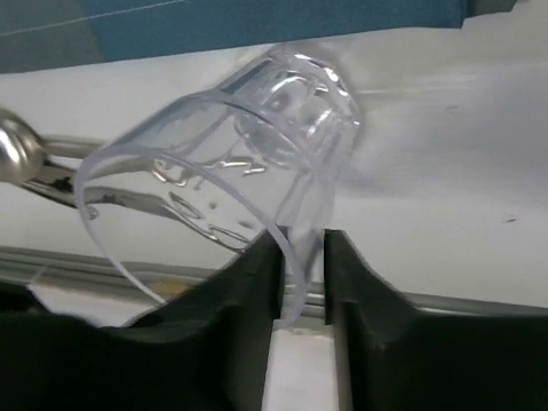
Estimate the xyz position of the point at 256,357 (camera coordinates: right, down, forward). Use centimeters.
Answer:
(-0.3, 3.0, 9.2)

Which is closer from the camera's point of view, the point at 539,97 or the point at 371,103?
the point at 539,97

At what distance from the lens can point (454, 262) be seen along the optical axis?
22.6cm

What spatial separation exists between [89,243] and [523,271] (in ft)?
1.045

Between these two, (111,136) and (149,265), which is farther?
(149,265)

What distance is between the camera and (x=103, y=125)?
26.9cm

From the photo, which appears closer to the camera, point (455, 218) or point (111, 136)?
point (455, 218)

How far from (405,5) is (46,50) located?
19.1 cm

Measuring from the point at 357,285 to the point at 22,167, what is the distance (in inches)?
11.36

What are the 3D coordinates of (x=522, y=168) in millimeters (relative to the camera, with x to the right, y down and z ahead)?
(102, -15, 174)

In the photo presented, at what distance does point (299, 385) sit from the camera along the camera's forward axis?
38.0 cm

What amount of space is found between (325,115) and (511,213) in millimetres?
94

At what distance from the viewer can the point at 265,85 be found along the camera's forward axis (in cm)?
18.1

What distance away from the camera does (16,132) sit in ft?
0.989

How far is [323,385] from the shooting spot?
1.193ft

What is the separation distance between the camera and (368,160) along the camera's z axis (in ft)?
0.673

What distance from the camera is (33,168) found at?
0.316m
